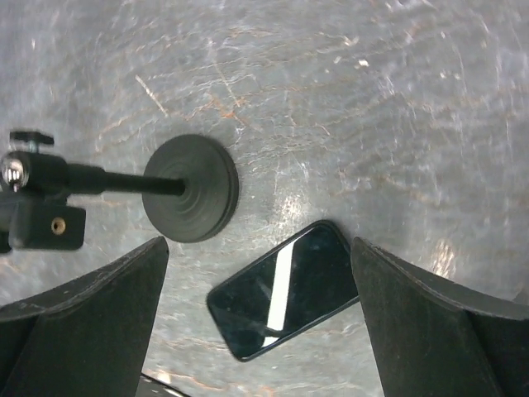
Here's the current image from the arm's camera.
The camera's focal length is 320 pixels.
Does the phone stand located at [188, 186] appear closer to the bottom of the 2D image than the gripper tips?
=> No.
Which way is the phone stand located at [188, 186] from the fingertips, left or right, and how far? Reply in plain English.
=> Estimate: 0.071 metres left.
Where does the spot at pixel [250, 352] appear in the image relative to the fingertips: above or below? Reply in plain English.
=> The spot at pixel [250, 352] appears below the fingertips in the image.
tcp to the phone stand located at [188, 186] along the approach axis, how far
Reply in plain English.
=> Close to 0.137 metres.
